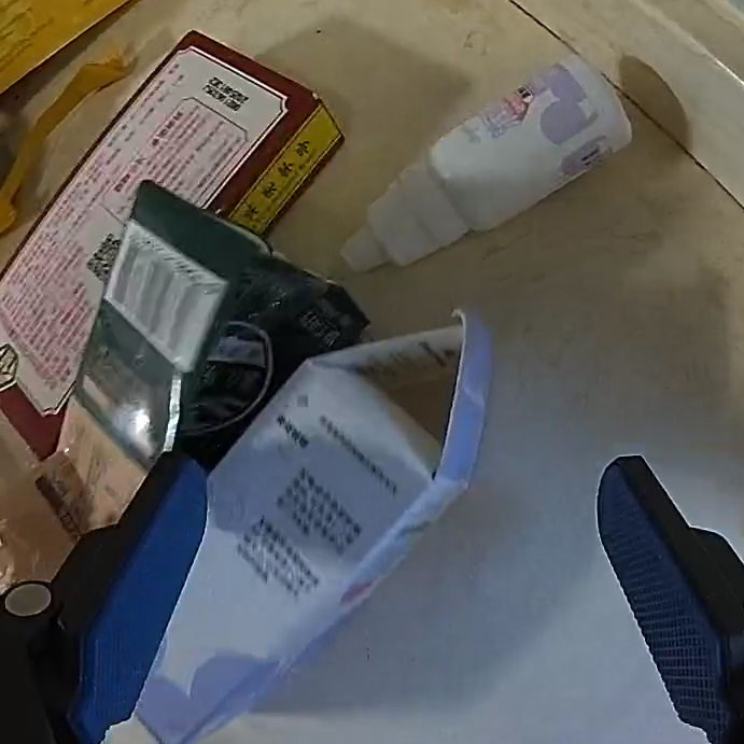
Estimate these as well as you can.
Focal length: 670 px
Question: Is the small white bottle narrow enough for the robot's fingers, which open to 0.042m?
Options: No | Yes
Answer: Yes

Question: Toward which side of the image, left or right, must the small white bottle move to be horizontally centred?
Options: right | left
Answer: left

